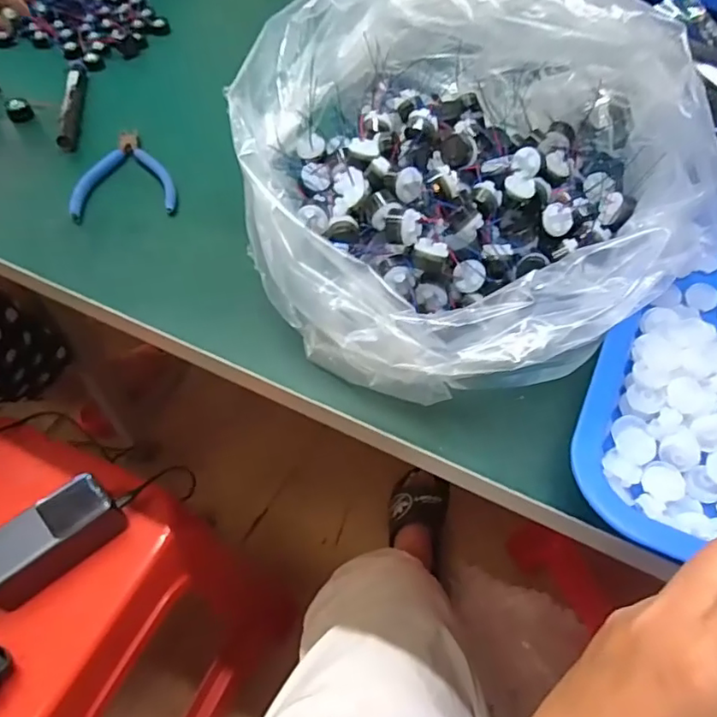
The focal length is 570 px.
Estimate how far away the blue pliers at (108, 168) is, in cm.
46.5
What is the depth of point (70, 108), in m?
0.515
